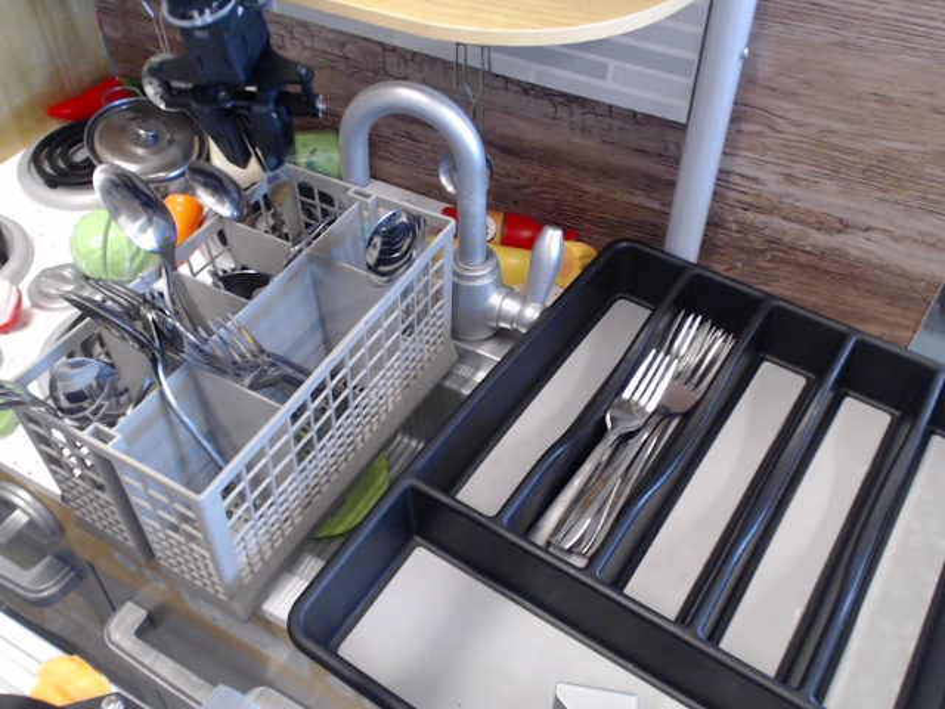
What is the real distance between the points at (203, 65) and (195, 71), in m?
0.007
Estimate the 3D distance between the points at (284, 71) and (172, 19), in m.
0.065
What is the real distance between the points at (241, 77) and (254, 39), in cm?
2.7
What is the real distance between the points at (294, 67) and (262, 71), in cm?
1.9
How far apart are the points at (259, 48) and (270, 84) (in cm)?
3.1
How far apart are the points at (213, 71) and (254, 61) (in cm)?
2.6
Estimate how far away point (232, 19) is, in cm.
48.2
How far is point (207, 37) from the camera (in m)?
0.480
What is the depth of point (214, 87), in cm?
50.5
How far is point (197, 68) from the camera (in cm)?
49.9
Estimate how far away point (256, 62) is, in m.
0.512
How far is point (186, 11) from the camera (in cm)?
46.7
